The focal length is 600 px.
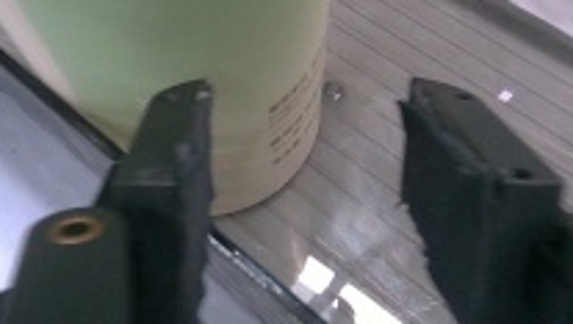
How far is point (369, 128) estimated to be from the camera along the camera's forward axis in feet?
0.687

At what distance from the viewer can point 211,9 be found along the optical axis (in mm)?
100

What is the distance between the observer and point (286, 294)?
0.113 m

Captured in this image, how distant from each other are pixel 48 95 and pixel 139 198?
0.070 meters

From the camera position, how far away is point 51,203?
202 mm

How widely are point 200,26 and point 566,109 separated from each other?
0.155 m

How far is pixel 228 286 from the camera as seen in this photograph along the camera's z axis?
0.173 meters

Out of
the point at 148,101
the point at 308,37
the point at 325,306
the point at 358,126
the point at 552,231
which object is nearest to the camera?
the point at 552,231

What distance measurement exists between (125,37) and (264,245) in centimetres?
10.5

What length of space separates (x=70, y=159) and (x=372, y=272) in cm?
10.8

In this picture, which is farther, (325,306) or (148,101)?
(325,306)

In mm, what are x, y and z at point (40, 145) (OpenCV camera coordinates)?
(-87, -6, 210)

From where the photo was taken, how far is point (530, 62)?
21.8 centimetres

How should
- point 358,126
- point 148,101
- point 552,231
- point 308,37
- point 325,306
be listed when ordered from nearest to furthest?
point 552,231
point 148,101
point 308,37
point 325,306
point 358,126

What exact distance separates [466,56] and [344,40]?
0.045 metres

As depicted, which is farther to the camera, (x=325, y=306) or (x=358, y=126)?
(x=358, y=126)

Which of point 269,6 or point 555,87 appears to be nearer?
point 269,6

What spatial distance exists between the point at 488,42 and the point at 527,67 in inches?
0.64

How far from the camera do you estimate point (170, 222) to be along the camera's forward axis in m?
0.075

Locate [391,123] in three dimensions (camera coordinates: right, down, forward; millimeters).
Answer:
(36, -14, 210)

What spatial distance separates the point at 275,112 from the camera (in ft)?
0.476

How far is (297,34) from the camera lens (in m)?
0.124

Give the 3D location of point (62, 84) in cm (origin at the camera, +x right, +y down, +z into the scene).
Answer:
(-4.7, -1.6, 12.3)
